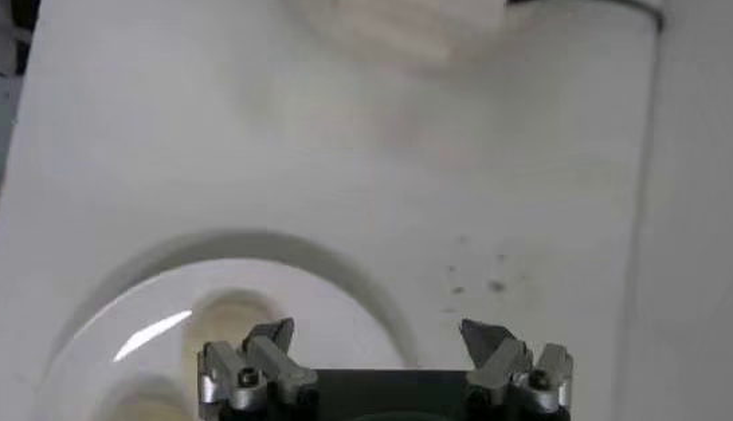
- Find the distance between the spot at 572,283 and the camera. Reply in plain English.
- In this image, the depth of the spot at 572,283 is roughly 44.7 cm.
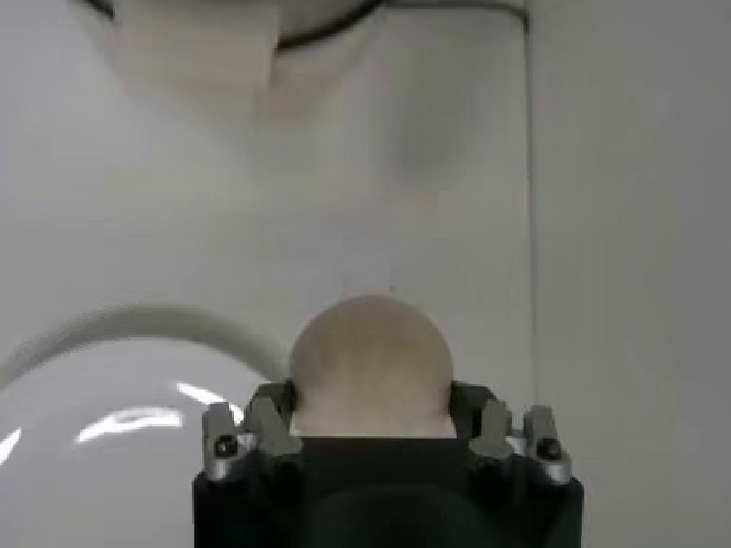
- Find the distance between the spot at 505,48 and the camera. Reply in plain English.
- In this image, the depth of the spot at 505,48 is roughly 49.9 cm.
